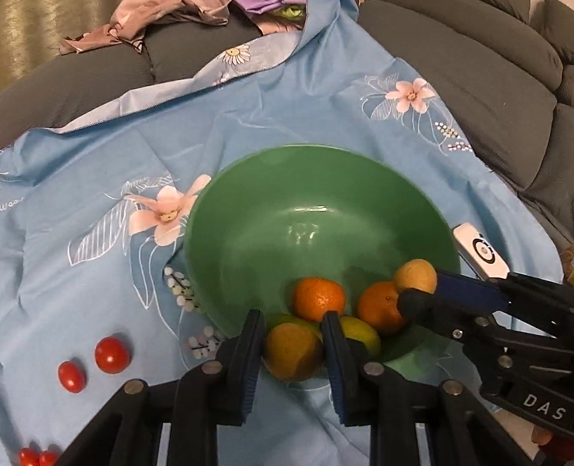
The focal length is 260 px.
For this image, determine the depth of the spot at pixel (x=271, y=360). Roughly is fine. Say it as you would aloud. Answer: ten centimetres
How far off is the spot at pixel (x=208, y=224) from whoever took this picture? Roughly is fine. Say it as you would aloud. Answer: twenty centimetres
Would you say the spot at pixel (x=372, y=87) sits under 70 centimetres away from the camera? Write 1 for yes and 0 for no. Answer: 1
